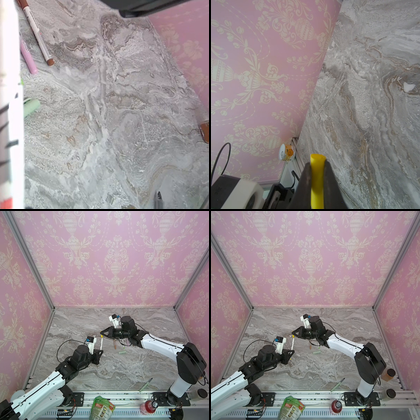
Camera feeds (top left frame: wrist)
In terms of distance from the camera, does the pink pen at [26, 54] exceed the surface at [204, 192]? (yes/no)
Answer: no
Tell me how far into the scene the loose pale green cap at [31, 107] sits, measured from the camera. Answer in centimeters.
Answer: Looks like 30.0 centimeters.
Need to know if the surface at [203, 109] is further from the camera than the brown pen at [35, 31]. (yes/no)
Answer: yes
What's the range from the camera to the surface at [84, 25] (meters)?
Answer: About 0.483 meters.
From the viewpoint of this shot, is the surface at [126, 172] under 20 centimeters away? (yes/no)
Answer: no
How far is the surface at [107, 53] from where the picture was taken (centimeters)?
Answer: Depth: 50.1 centimeters.
